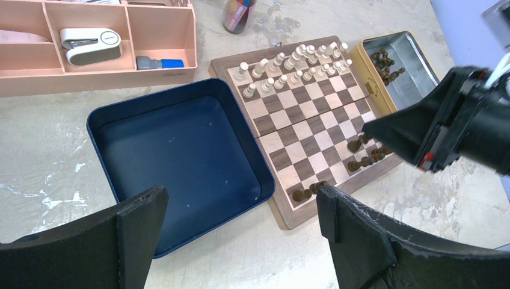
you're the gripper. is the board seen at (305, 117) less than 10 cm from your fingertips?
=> Nope.
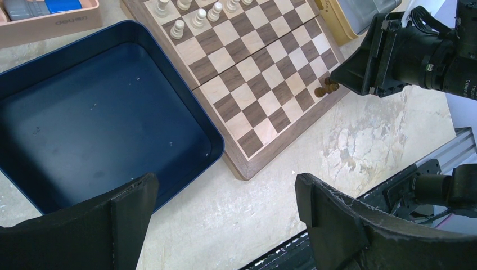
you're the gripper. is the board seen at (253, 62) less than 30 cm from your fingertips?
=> Yep.
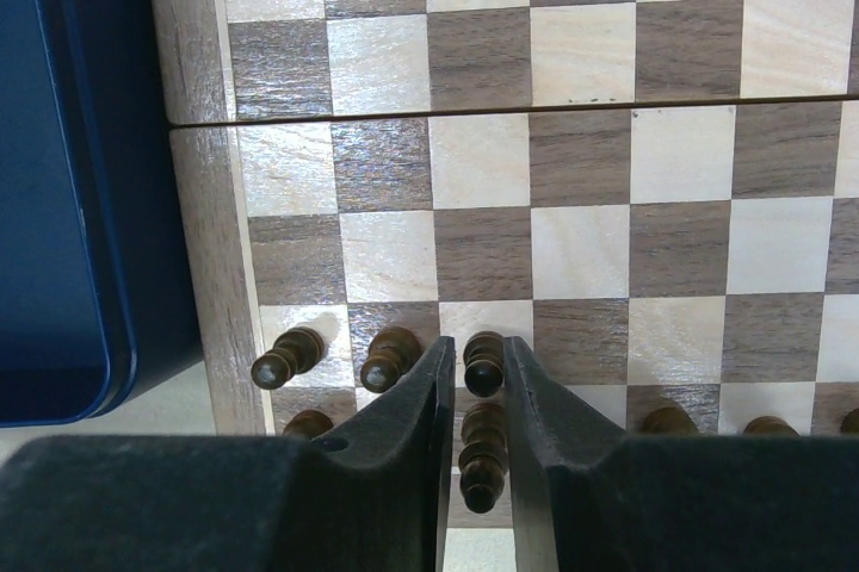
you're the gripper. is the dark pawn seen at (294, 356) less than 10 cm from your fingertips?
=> Yep.
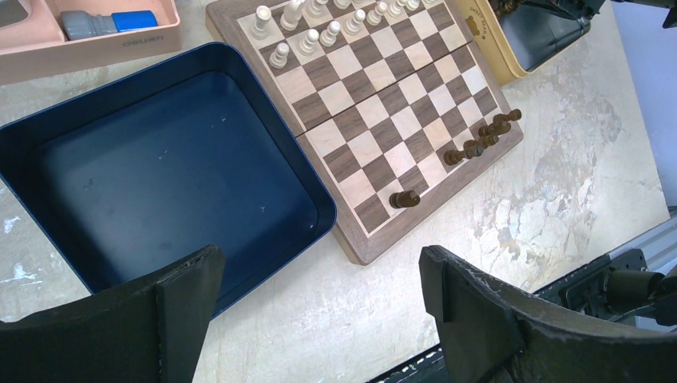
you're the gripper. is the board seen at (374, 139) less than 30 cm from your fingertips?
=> Yep.
